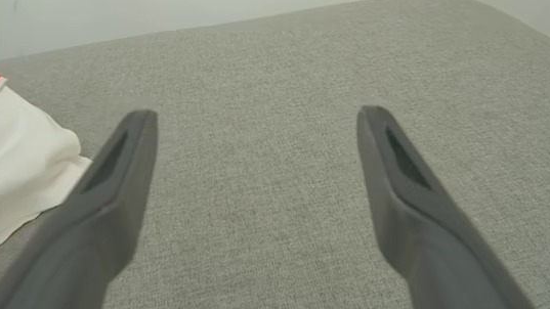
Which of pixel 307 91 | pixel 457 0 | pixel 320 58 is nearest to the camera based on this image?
pixel 307 91

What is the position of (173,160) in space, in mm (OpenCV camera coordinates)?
(-57, 2, 285)

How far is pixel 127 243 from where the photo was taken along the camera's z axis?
9.1 cm

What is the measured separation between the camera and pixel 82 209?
0.276 ft

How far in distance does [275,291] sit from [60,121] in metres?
0.19

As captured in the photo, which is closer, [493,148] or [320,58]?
[493,148]

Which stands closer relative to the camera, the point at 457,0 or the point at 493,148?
the point at 493,148

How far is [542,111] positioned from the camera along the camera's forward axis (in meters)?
0.31

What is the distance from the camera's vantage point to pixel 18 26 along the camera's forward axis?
57.2 cm

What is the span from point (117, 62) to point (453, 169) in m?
0.27

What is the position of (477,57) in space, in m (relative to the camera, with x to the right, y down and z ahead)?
(0.153, -0.074, 0.371)

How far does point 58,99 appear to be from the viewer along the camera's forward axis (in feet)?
1.15

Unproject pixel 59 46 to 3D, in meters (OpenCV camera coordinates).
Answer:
(-0.257, -0.130, 0.590)

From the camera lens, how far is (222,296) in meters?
0.21

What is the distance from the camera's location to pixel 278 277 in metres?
0.22

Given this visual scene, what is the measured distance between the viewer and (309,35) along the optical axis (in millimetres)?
421

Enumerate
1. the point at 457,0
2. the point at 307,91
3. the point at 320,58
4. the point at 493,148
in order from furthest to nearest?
the point at 457,0 > the point at 320,58 > the point at 307,91 > the point at 493,148

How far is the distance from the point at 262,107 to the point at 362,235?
120 millimetres

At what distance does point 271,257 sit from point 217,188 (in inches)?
2.09

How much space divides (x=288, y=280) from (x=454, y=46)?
257 mm

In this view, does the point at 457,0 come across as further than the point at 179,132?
Yes

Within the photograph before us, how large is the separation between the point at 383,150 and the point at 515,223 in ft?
0.57

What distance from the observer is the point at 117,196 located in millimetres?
88
